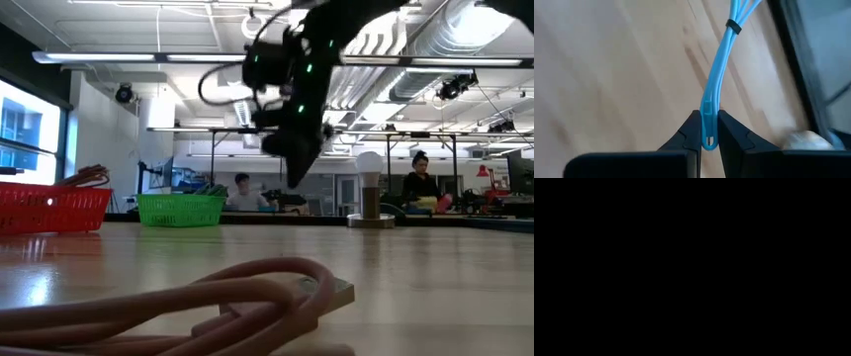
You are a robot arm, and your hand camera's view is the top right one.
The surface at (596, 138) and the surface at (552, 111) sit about 4 cm from each other.
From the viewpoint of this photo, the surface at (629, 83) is 15 cm away.
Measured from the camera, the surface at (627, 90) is 15 cm away.
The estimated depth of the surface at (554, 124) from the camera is 13 cm.
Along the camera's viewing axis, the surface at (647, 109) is 16 cm out.
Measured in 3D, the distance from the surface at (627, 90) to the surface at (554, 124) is 6 cm.
